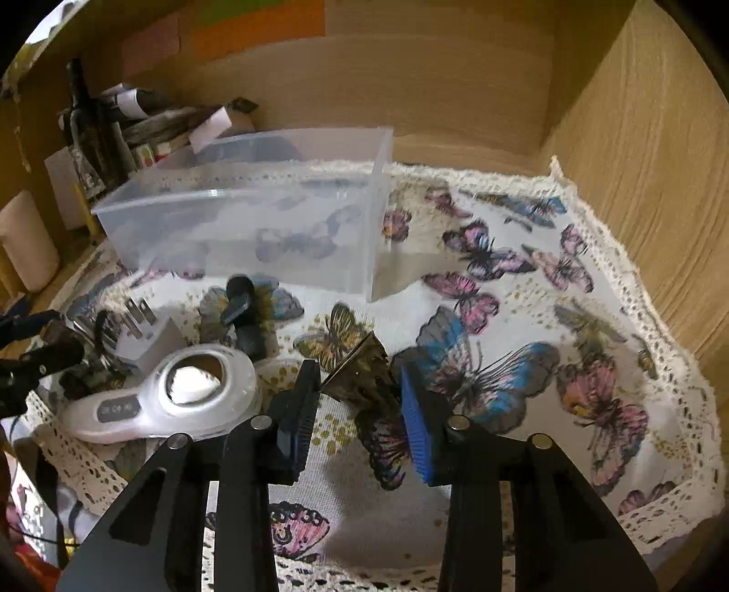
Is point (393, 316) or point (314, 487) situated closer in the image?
point (314, 487)

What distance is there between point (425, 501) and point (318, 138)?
30.5 centimetres

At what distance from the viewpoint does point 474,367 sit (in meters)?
0.142

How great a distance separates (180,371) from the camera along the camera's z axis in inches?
4.12

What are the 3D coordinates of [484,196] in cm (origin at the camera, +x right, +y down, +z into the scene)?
(14.5, -12.1, 28.4)

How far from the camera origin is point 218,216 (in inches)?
5.98

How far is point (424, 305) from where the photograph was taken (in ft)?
0.568

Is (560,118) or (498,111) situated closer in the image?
(560,118)

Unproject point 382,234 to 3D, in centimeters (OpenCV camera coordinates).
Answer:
(2.0, -5.6, 22.9)

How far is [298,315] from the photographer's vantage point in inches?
6.64

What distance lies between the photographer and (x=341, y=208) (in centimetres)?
13.6

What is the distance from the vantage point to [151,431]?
0.324ft

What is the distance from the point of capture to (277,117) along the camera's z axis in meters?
0.335

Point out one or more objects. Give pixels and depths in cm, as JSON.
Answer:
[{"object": "bin", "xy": [255, 228], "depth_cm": 15.5}, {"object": "plug", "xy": [146, 337], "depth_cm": 12.4}, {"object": "black clip", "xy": [242, 310], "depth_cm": 14.2}]

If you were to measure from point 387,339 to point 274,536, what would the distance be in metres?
0.118

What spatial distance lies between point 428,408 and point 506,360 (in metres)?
0.080

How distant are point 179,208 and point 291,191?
8.5 centimetres

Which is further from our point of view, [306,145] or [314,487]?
[306,145]
